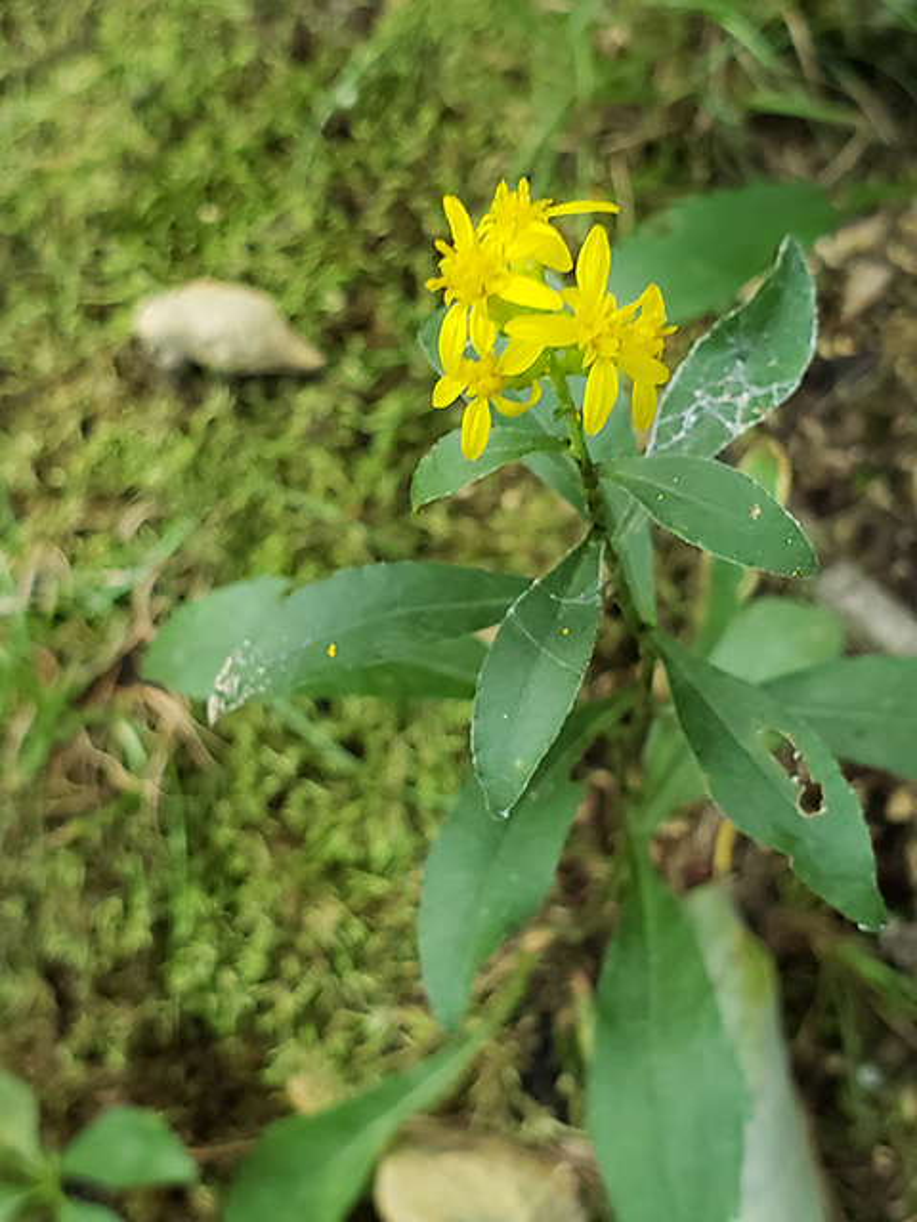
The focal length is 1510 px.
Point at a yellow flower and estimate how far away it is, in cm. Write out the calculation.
Pixel: (604, 337)
Endpoints: (579, 252), (640, 426)
Span in pixels = √((640 - 579)² + (426 - 252)²) = 184 px
True span ≈ 1.8 cm
Depth = focal length · true span / span in pixels = 1510 · 1.8 / 184 = 14.8 cm
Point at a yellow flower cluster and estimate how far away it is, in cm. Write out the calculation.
Pixel: (537, 314)
Endpoints: (444, 207), (652, 415)
Span in pixels = √((652 - 444)² + (415 - 207)²) = 294 px
True span ≈ 2.9 cm
Depth = focal length · true span / span in pixels = 1510 · 2.9 / 294 = 14.9 cm
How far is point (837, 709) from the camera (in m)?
0.183
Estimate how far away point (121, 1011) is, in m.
0.249
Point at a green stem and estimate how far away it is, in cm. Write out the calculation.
Pixel: (614, 569)
Endpoints: (553, 367), (625, 787)
Span in pixels = √((625 - 553)² + (787 - 367)²) = 426 px
True span ≈ 4.9 cm
Depth = focal length · true span / span in pixels = 1510 · 4.9 / 426 = 17.4 cm
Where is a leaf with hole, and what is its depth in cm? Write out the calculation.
Pixel: (772, 785)
Endpoints: (658, 632), (883, 919)
Span in pixels = √((883 - 658)² + (919 - 632)²) = 365 px
True span ≈ 4.0 cm
Depth = focal length · true span / span in pixels = 1510 · 4.0 / 365 = 16.5 cm
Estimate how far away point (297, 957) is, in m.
0.247
